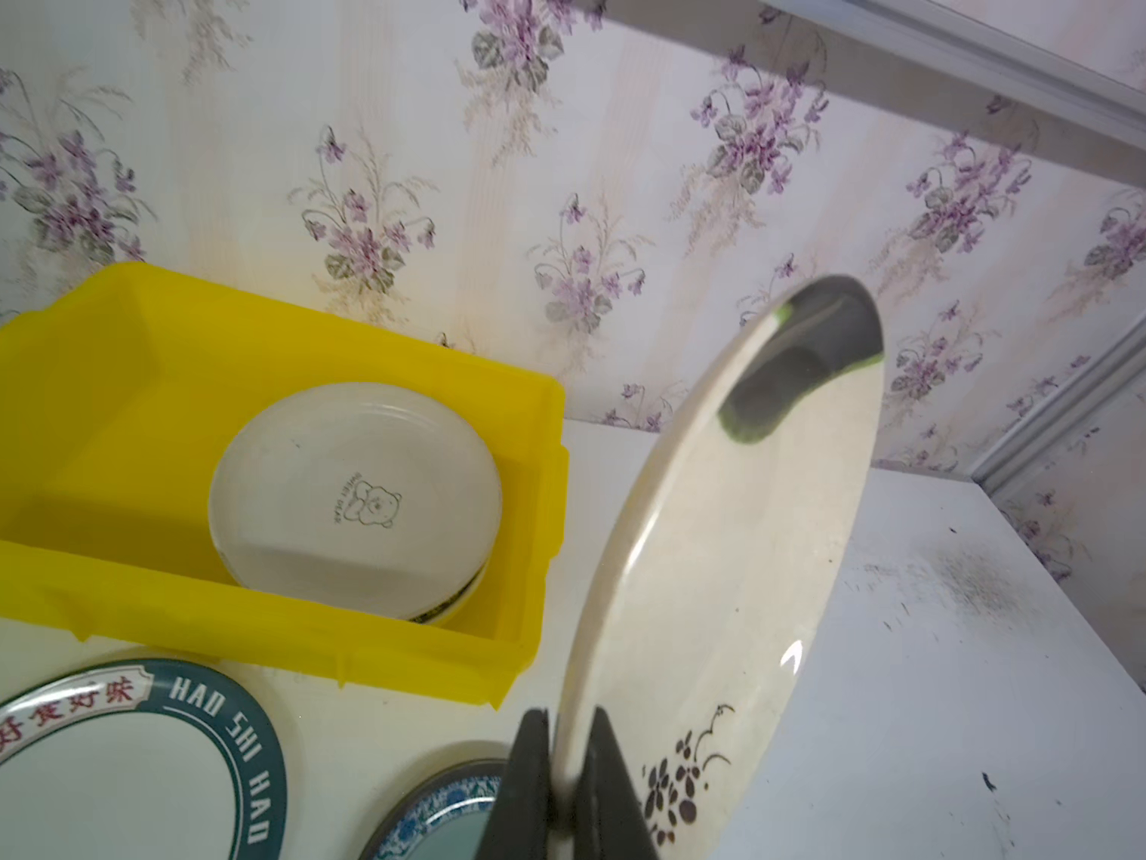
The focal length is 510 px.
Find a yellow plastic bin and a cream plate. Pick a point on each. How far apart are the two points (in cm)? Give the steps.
Yellow plastic bin: pixel (29, 485), depth: about 34.8 cm
Cream plate: pixel (357, 479), depth: about 40.3 cm
Gap across the image: about 20.3 cm
Depth gap = 40.3 - 34.8 = 5.5 cm
Distance = sqrt(gap across the image^2 + depth gap^2) = sqrt(20.3^2 + 5.5^2) = 21.0 cm
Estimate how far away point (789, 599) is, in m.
0.173
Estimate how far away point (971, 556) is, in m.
0.600
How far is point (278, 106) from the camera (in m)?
0.406
